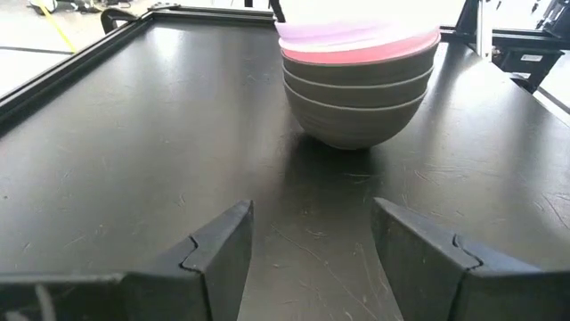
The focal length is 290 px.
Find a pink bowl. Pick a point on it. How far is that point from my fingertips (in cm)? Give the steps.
Where the fingertips would meet: at (313, 213), depth ≈ 11.0 cm
Pink bowl: at (390, 50), depth ≈ 21.8 cm
Ahead = object depth − fingertip depth = 21.8 − 11.0 = 10.8 cm
Right of the fingertips ≈ 6.9 cm
Down from the fingertips ≈ -10.5 cm
Straight-line distance = √(ahead² + right² + down²) = √(10.8² + 6.9² + (-10.5)²) = 16.6 cm
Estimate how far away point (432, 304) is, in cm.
7.0
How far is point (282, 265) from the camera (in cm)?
22.7
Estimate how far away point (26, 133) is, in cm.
33.7
